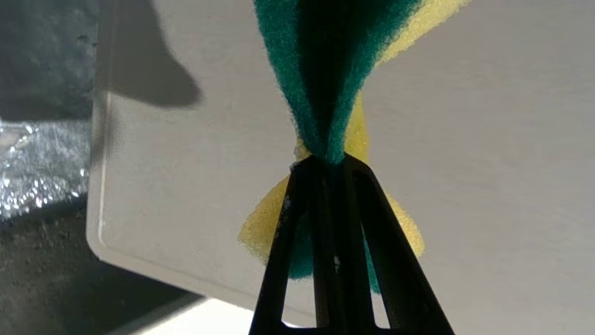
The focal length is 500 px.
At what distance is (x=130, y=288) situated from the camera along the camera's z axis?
1.218 feet

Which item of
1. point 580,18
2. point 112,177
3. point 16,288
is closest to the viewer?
point 580,18

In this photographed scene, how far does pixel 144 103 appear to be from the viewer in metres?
0.246

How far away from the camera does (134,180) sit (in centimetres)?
25.8

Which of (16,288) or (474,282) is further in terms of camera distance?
(16,288)

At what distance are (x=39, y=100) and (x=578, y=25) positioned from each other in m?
0.439

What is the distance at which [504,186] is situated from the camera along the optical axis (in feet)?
0.674

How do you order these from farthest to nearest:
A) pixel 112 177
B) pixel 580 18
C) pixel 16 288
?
1. pixel 16 288
2. pixel 112 177
3. pixel 580 18

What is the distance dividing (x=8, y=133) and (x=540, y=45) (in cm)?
43.4

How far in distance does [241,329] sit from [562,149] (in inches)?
10.62

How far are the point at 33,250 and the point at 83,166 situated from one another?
10.2 centimetres

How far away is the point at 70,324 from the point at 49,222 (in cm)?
15.7

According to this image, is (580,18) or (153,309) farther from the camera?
(153,309)

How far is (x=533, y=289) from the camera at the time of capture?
8.25 inches

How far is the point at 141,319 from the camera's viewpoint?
336 mm

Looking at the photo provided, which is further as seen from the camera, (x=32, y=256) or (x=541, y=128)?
(x=32, y=256)

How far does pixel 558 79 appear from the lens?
19.3cm

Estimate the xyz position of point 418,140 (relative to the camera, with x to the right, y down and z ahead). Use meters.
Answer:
(0.050, -0.011, 0.213)

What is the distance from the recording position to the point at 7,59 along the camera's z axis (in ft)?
1.454

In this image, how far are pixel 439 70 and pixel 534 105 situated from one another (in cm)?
3.8

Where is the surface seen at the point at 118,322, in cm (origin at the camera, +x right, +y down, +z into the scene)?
(-12.2, 10.5, 33.5)

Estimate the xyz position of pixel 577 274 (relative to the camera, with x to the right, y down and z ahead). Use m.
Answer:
(0.113, 0.043, 0.203)

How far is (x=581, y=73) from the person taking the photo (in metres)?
0.190
